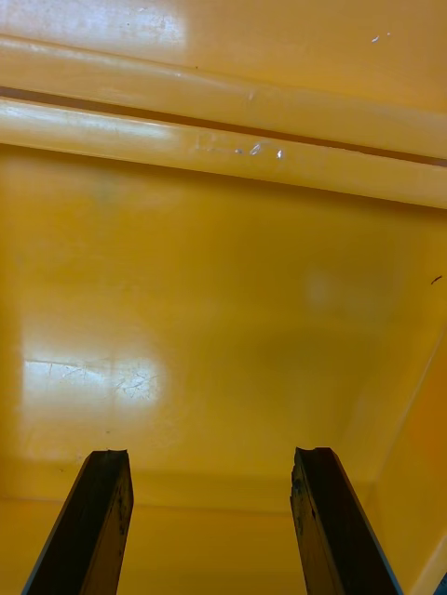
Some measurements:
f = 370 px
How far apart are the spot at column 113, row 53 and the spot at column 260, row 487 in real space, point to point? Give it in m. Roughly 0.309 meters.
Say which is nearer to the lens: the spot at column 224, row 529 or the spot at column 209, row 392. The spot at column 209, row 392.
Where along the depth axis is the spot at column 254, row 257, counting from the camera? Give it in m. Roughly 0.215 meters.
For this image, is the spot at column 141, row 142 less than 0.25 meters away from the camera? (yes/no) Yes.
